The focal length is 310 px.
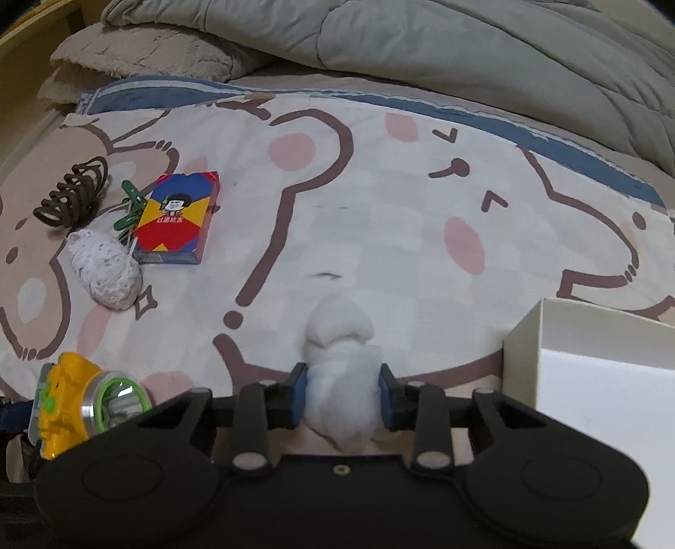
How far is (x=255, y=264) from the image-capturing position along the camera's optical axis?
210 millimetres

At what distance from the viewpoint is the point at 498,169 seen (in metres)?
0.245

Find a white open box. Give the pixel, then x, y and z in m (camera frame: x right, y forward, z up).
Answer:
[591,380], at (0.168, 0.159, -0.060)

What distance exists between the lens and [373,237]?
0.716ft

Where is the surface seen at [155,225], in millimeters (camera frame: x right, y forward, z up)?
(-149, 211, 53)

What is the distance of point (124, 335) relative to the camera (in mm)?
182

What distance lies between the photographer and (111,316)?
0.621 ft

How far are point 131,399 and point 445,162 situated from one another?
0.933 feet

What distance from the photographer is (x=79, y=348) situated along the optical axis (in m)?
0.173

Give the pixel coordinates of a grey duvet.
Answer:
[422,38]

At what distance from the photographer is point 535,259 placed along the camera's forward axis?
211mm

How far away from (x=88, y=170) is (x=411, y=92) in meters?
0.420

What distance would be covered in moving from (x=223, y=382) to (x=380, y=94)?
37.2cm

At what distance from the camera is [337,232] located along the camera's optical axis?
22.1 centimetres

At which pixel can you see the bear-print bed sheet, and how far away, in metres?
[379, 236], 0.219 metres

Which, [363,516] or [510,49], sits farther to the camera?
[510,49]

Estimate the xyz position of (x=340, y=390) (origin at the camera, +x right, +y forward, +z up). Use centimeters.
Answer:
(-0.1, 12.0, -3.8)

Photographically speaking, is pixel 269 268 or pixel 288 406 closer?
pixel 288 406

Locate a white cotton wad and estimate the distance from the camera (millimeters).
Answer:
(341,372), 124 millimeters

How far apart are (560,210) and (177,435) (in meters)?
0.312

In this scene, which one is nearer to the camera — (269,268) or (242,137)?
(269,268)
